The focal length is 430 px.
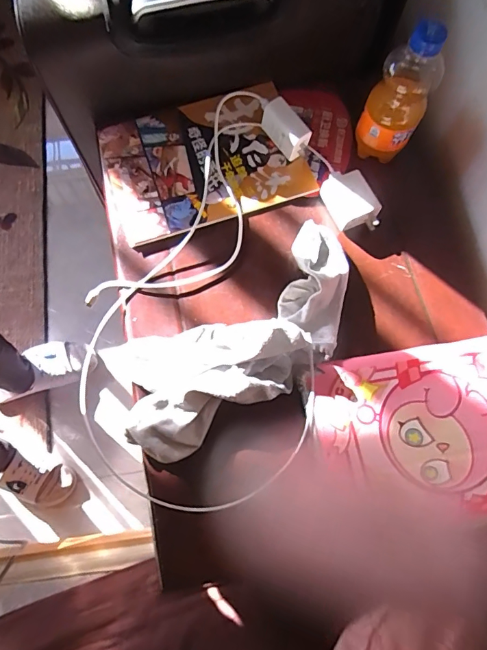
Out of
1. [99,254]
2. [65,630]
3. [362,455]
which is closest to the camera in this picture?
[362,455]

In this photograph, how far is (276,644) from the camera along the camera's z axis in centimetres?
59.4

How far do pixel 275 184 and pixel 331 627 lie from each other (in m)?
0.564

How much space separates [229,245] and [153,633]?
0.544 metres

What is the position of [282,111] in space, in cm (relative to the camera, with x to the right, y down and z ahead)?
(4.6, -25.3, 50.1)

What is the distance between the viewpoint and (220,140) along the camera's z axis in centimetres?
53.3

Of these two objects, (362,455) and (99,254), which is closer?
(362,455)

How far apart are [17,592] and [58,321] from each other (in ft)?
1.986

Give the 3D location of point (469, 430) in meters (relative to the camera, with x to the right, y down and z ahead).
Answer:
(0.220, 0.102, 0.440)

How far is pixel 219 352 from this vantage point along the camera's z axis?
453 mm

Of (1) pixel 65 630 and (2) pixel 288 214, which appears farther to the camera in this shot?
(1) pixel 65 630

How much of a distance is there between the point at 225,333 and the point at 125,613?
0.450 meters

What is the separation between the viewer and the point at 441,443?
438 mm

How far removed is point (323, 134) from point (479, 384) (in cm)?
34.3

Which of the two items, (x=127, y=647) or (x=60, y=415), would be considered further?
(x=60, y=415)

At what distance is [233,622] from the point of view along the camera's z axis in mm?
609

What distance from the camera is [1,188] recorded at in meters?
1.150

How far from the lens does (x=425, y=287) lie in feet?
1.631

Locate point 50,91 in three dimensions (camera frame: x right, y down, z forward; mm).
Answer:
(-239, -289, 508)

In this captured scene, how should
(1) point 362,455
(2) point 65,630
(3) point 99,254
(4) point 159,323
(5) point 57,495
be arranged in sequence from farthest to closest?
(3) point 99,254
(5) point 57,495
(2) point 65,630
(4) point 159,323
(1) point 362,455

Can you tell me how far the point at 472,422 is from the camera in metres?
0.442

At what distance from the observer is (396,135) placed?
477mm

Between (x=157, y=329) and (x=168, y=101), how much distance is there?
11.51 inches
